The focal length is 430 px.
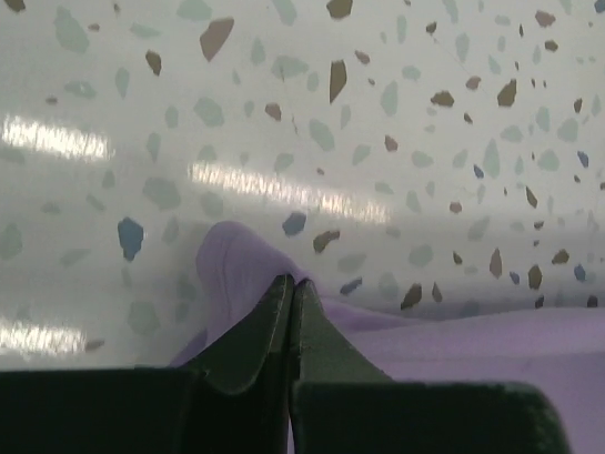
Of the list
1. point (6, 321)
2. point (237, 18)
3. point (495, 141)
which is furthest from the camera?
point (495, 141)

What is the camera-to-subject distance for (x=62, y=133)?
0.21 metres

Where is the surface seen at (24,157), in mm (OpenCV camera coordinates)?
(-131, -33, 206)

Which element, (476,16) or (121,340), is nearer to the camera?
(121,340)

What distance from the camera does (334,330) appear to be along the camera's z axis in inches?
3.86

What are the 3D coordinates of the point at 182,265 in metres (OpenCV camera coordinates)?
(-0.064, 0.021, 0.233)

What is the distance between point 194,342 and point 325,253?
8.9cm

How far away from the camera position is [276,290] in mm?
128

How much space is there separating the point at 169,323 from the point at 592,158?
1.115 feet

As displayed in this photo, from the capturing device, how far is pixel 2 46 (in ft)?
0.66

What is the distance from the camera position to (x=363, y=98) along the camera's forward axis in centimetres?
26.5

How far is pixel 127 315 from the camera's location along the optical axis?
0.23 m

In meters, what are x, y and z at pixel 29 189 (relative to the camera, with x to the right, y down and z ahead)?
(-0.129, -0.018, 0.208)

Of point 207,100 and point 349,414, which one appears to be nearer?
point 349,414

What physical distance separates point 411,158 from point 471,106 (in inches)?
2.46

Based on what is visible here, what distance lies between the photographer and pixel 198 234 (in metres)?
0.23

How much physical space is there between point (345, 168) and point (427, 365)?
0.14m

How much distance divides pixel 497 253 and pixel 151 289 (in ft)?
0.77

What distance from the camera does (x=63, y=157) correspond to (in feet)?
0.69

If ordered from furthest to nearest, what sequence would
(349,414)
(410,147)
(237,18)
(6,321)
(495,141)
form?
(495,141)
(410,147)
(237,18)
(6,321)
(349,414)

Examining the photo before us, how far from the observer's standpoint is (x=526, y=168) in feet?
1.03

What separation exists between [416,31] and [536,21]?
110mm
